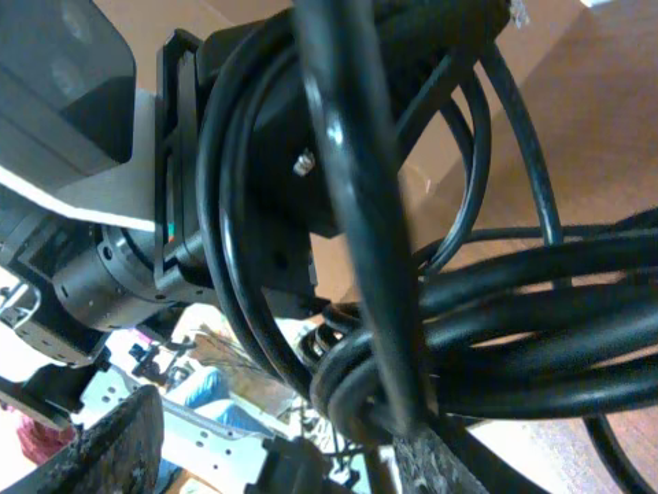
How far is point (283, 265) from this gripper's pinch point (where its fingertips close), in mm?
57

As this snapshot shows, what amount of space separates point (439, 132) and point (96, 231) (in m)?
0.812

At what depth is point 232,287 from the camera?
0.106m

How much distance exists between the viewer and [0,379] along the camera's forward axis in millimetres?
380

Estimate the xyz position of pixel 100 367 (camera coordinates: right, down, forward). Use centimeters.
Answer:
(-23.4, 12.3, 43.3)

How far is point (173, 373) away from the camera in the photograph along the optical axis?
2205 mm

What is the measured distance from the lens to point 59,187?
105 millimetres

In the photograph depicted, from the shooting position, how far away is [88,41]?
10.4 cm

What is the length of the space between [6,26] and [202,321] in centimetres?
250.4

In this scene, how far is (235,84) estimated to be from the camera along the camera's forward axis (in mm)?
101

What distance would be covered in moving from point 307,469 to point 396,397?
16.49 inches

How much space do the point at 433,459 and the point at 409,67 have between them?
0.311 feet

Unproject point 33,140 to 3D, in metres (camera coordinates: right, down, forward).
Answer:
(-0.065, -0.023, 0.091)

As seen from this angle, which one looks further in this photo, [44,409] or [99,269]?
[44,409]

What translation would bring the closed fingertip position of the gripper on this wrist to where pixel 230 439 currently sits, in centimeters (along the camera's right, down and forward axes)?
(-9.0, 16.2, 35.1)

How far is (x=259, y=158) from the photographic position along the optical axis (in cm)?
12.3

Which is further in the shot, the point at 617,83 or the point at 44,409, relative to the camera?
the point at 617,83

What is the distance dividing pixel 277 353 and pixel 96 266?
4.30 inches

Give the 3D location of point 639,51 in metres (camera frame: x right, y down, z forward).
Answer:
(0.420, -0.267, 0.650)

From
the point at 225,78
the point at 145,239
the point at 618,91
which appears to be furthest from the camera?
the point at 618,91

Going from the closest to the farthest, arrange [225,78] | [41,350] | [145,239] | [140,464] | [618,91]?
[140,464]
[225,78]
[145,239]
[41,350]
[618,91]

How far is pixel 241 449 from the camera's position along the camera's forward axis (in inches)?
17.44

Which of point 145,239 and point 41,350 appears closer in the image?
point 145,239

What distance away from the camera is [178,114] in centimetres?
13.9

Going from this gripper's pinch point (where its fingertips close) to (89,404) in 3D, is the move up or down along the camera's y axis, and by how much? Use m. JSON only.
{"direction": "down", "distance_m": 0.123}

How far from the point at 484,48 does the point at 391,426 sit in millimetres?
96

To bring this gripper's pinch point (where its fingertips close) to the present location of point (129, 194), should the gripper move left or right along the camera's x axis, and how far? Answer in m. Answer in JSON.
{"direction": "left", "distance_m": 0.050}
